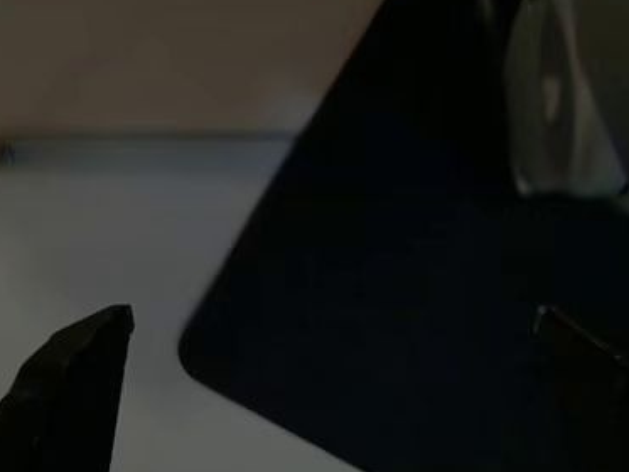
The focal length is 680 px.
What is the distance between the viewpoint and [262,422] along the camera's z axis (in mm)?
533

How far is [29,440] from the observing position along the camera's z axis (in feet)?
0.240

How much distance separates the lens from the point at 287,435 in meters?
0.536

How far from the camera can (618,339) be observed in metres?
0.093

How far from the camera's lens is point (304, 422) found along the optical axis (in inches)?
20.83

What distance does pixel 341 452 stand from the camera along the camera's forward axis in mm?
538
